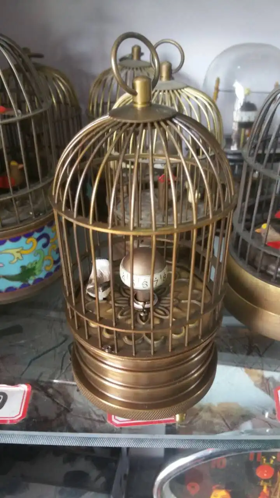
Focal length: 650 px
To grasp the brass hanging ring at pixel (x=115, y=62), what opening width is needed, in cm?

Around 2.4 centimeters, I'd say.

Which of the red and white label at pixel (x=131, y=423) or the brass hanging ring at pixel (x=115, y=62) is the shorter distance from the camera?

The brass hanging ring is closer to the camera.

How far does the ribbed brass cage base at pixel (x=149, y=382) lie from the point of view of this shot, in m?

Maybe 0.377 meters.

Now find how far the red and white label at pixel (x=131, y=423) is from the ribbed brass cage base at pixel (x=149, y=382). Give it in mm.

Approximately 49 millimeters.

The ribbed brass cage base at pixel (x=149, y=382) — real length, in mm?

I make the ribbed brass cage base at pixel (x=149, y=382) about 80 millimeters.

